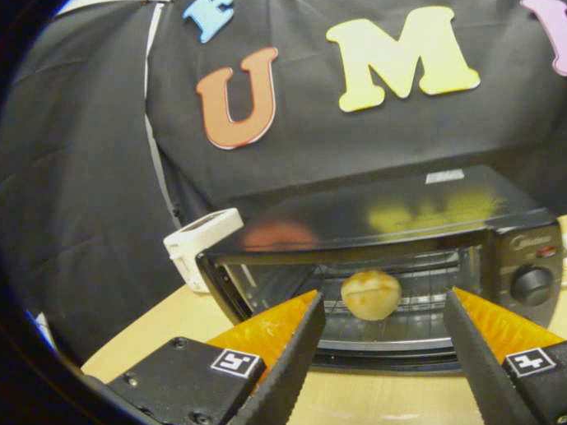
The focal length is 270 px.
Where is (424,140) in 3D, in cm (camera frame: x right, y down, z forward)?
(32.3, -19.3, 53.5)

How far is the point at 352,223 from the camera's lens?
9.23 inches

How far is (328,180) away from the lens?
667 mm

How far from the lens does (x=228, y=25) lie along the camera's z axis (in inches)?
27.24

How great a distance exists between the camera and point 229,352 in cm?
8.4

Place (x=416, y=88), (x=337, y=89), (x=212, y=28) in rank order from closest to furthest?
1. (x=416, y=88)
2. (x=337, y=89)
3. (x=212, y=28)

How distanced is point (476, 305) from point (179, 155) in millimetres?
978

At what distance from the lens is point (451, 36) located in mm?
432

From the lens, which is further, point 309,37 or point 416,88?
point 309,37

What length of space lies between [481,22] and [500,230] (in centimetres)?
72.2

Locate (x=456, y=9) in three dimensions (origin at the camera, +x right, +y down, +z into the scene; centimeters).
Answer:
(39.6, -64.0, 39.2)

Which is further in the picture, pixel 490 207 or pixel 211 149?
pixel 211 149

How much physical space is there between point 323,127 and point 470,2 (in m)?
0.613

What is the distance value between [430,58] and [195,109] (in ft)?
2.485

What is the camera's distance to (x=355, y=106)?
600 mm

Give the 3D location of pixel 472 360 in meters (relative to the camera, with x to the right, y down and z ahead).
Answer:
(0.065, 0.070, 0.068)

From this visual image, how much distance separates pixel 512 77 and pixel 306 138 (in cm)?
57.6

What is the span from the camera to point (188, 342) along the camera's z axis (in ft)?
0.291

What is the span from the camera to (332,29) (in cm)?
57.5

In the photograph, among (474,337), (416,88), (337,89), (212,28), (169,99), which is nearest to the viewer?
(474,337)

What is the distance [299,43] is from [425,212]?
70.3cm

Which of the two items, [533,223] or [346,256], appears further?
[346,256]

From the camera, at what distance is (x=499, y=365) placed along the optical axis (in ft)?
0.166
